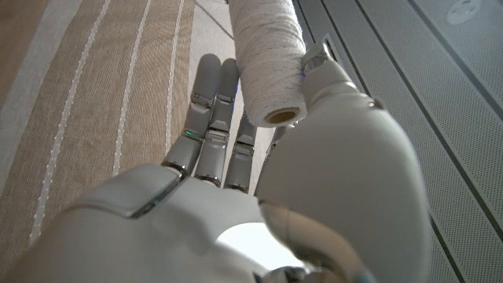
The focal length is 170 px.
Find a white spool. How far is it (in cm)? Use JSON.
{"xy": [266, 27], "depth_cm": 11.4}
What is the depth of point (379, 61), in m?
1.031
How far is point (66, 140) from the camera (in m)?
0.373
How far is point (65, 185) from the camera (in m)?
0.342
